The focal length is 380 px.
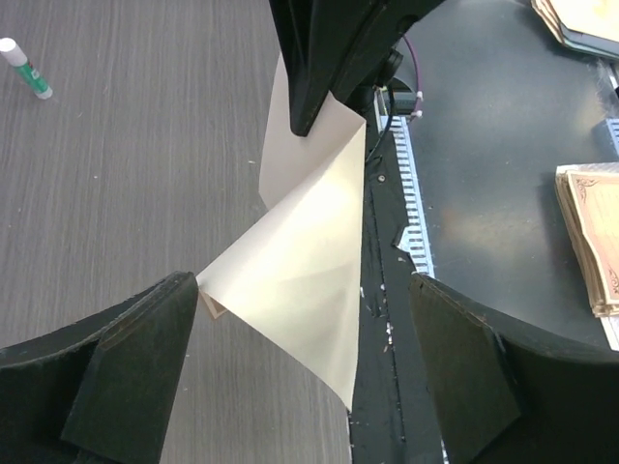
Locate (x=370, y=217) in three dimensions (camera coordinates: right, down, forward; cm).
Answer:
(7.9, -2.1, 49.4)

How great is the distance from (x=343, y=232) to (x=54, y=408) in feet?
0.367

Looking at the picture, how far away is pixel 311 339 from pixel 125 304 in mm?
76

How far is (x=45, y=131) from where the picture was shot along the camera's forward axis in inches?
18.90

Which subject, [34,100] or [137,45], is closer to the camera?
[34,100]

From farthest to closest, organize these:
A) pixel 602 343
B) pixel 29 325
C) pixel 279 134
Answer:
1. pixel 602 343
2. pixel 29 325
3. pixel 279 134

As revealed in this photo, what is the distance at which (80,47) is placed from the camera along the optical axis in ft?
1.728

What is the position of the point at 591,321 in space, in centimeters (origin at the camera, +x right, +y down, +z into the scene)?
(36.3, 11.3, 48.5)

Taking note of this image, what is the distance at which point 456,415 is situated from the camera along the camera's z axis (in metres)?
0.104

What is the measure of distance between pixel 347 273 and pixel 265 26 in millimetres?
543

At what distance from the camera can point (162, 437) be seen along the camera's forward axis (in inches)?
4.59

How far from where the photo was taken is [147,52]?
53.7 cm

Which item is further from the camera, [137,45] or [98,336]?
[137,45]

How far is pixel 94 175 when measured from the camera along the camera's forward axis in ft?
1.538

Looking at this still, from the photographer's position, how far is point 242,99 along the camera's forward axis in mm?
531

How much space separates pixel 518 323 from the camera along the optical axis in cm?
9.2

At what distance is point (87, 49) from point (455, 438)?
0.634m
